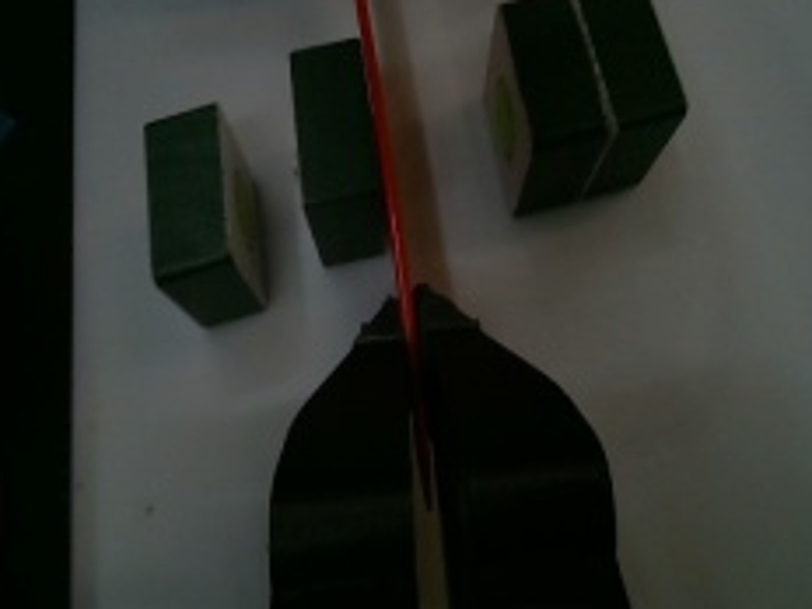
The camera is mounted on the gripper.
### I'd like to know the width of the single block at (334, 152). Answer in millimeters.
From the image, the width of the single block at (334, 152) is estimated at 20 millimeters.

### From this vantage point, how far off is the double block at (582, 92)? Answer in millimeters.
The double block at (582, 92) sits 143 millimeters from the camera.

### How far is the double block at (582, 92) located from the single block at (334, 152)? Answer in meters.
The Euclidean distance from the double block at (582, 92) to the single block at (334, 152) measures 0.067 meters.

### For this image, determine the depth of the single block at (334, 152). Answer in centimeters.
The single block at (334, 152) sits 14.2 centimeters from the camera.

